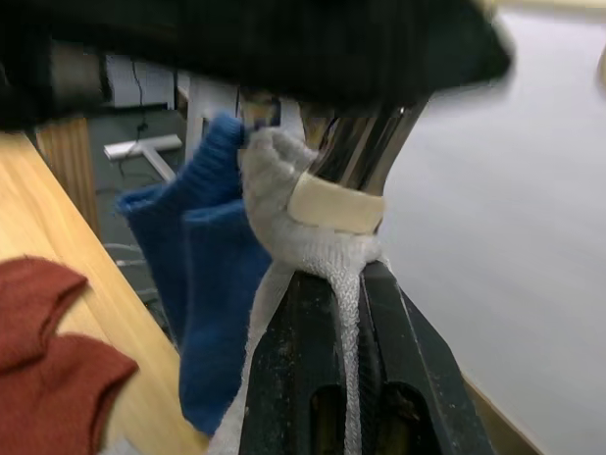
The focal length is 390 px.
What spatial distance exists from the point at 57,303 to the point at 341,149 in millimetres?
287

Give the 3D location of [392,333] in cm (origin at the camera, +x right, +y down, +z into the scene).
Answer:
(1.5, 1.8, 6.6)

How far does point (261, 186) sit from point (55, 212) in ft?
1.144

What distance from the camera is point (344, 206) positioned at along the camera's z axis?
82 mm

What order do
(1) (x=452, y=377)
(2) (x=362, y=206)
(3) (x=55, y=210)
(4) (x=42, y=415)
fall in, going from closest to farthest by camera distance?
(1) (x=452, y=377) < (2) (x=362, y=206) < (4) (x=42, y=415) < (3) (x=55, y=210)

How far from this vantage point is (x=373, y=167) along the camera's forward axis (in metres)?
0.080

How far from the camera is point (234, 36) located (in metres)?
0.066

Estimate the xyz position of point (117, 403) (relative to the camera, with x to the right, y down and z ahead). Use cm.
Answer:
(-12.0, 11.4, 24.5)

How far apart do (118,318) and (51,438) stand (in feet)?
0.298

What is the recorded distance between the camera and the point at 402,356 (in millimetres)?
62

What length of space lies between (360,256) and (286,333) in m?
0.023

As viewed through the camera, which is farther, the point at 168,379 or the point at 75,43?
the point at 168,379

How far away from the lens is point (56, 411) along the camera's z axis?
0.229 metres

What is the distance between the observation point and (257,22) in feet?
0.215

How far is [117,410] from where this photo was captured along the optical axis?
0.242 metres

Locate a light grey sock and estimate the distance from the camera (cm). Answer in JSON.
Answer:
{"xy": [323, 253], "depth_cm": 7.9}

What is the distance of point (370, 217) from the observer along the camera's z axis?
84 millimetres

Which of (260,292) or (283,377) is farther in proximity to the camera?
(260,292)
